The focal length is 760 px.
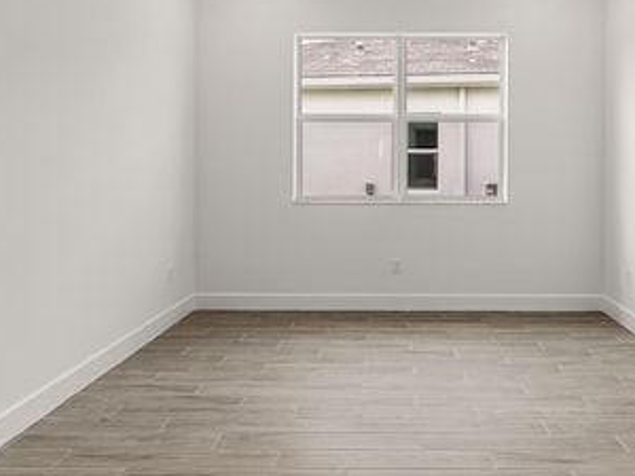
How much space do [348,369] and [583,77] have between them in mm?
3225

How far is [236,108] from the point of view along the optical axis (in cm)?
637

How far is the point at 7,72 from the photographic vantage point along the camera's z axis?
3368 millimetres

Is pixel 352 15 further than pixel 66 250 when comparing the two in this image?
Yes

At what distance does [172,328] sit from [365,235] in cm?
167

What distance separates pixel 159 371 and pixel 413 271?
8.03 ft

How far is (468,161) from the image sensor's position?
6.38 meters

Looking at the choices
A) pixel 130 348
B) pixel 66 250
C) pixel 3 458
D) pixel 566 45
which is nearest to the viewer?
pixel 3 458

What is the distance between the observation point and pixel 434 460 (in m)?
3.06

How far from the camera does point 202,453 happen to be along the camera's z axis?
3251 millimetres

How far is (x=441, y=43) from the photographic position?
6.33 m

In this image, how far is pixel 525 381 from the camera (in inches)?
163

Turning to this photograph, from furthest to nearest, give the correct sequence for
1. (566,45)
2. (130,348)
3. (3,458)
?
(566,45)
(130,348)
(3,458)

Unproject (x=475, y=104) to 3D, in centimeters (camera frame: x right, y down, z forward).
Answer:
(134, -113, 633)

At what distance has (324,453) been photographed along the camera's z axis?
3.18 metres

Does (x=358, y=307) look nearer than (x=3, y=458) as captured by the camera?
No

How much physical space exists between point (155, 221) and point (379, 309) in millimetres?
1957

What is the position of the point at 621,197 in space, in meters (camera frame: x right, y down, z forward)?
(2.31, -0.30, 5.56)

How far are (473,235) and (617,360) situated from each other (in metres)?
1.94

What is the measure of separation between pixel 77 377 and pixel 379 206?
2929 millimetres

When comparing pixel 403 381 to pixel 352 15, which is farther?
pixel 352 15

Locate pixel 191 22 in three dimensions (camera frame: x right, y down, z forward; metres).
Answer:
(-0.99, -1.74, 6.24)

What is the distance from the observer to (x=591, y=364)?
4.45 metres
